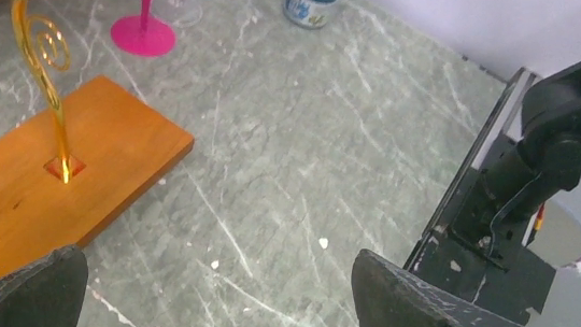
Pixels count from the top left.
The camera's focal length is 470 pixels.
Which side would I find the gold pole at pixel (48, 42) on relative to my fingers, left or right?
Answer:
Left for the gold pole at pixel (48, 42).
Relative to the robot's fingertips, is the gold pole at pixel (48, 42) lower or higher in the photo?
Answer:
The gold pole at pixel (48, 42) is higher in the photo.
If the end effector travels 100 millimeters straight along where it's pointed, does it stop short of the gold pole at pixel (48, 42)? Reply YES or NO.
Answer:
YES.
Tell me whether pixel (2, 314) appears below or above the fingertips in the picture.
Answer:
In the picture, pixel (2, 314) is below the fingertips.
